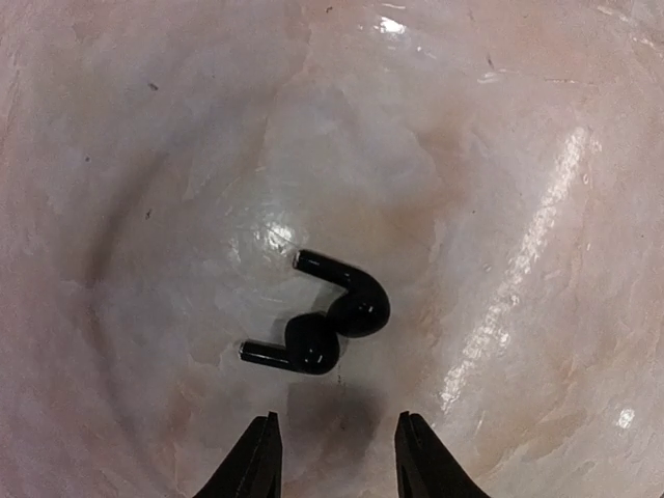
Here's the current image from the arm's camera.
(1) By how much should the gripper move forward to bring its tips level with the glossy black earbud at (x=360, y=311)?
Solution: 0.022 metres
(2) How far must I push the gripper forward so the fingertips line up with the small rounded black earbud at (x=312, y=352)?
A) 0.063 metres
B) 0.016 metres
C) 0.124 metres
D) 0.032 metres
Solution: B
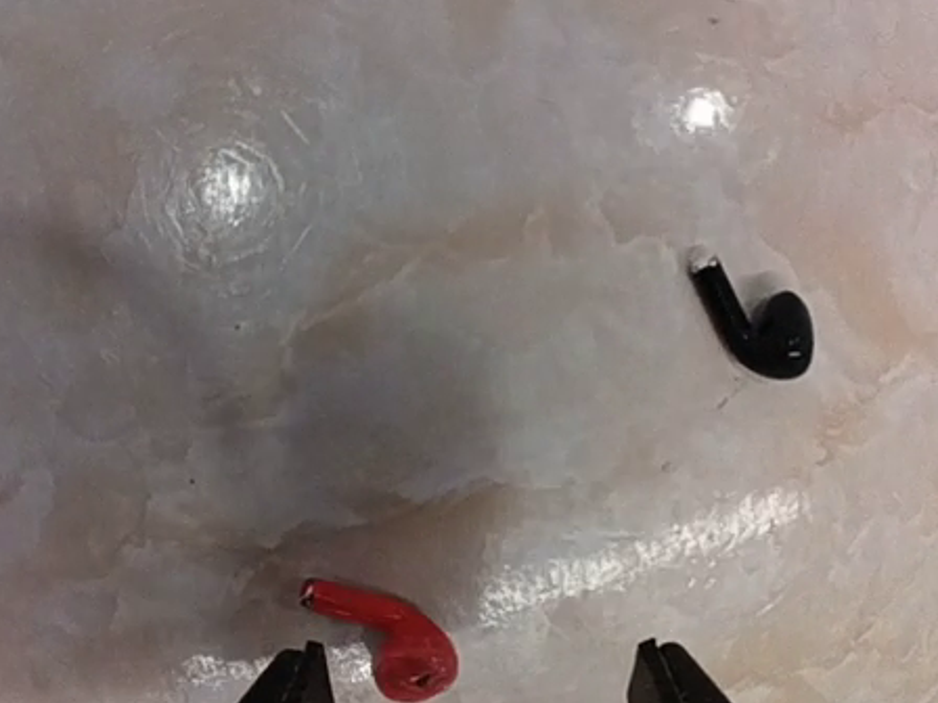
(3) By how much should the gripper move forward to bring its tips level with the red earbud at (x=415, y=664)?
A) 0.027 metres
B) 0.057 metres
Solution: A
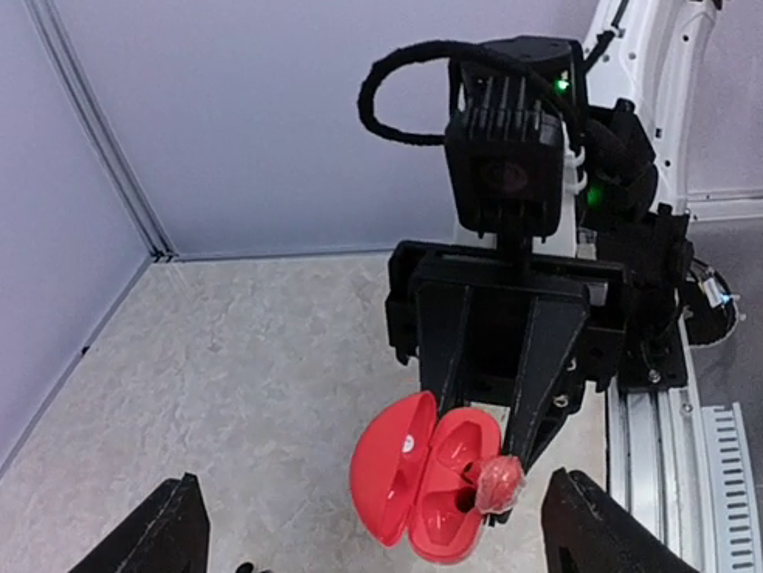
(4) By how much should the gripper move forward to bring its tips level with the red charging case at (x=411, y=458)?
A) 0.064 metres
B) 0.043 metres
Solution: B
